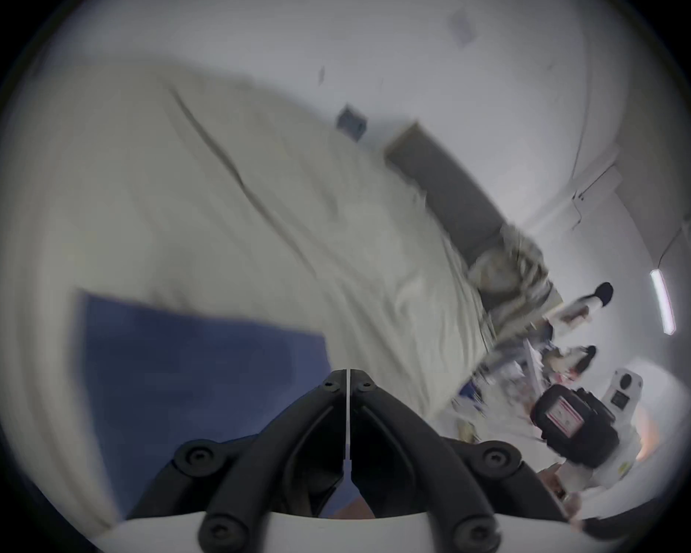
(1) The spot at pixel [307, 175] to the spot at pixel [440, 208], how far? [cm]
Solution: 71.7 cm
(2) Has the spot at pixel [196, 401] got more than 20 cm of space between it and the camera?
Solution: No
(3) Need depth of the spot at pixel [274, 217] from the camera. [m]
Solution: 0.269 m
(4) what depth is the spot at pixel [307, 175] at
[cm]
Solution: 38.9 cm
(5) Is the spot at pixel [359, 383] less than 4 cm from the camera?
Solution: No
